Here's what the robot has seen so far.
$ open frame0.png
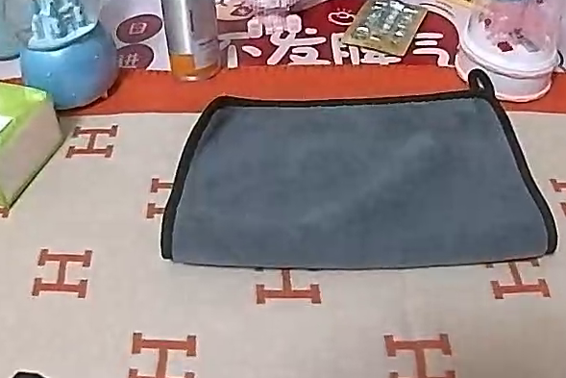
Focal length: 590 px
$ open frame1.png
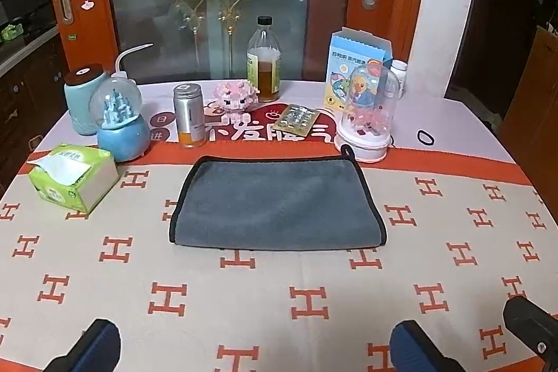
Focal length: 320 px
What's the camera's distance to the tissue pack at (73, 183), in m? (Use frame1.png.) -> 0.434
